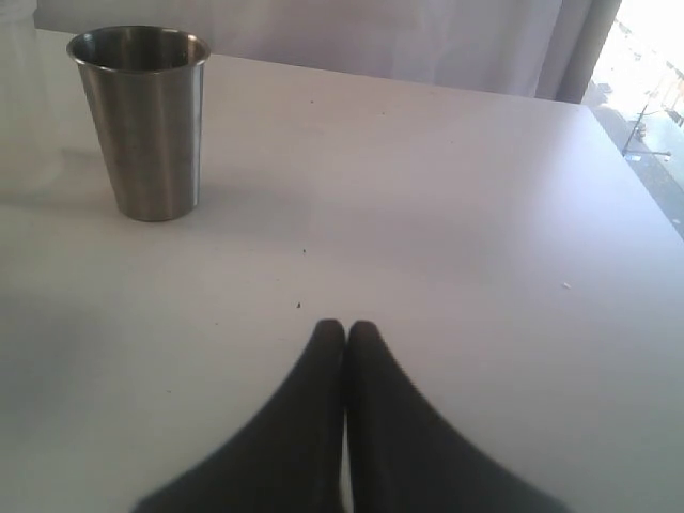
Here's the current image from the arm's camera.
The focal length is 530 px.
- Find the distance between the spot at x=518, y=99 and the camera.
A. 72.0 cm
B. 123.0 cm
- A.
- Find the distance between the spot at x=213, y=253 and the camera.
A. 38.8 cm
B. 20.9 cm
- A.
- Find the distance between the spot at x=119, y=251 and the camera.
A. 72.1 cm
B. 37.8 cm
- B.
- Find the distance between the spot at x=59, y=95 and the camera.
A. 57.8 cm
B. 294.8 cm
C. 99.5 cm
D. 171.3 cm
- A.
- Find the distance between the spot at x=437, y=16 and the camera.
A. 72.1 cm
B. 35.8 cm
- A.
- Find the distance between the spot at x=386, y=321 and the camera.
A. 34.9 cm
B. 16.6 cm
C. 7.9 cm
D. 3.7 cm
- A.
